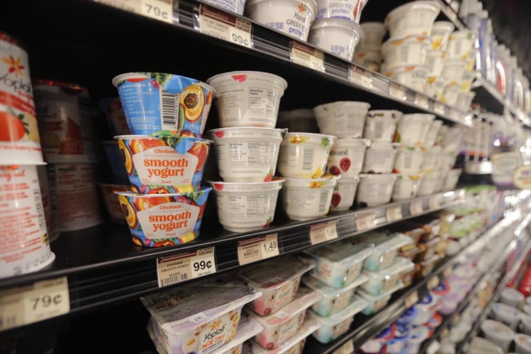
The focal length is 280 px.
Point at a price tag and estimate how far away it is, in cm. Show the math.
Location: (185, 266)
Endpoints: (157, 274), (215, 258)
Span in the image = √((215 − 157)² + (274 − 258)²) = 60 px
True span ≈ 5.7 cm
Depth = focal length × true span / span in the image = 280 × 5.7 / 60 = 26.6 cm
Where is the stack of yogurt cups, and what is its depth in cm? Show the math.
Location: (163, 157)
Endpoints: (163, 74), (163, 244)
Span in the image = 244 − 74 = 170 px
True span ≈ 16.1 cm
Depth = focal length × true span / span in the image = 280 × 16.1 / 170 = 26.5 cm
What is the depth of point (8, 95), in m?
0.195
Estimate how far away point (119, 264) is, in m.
0.231
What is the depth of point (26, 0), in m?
0.224
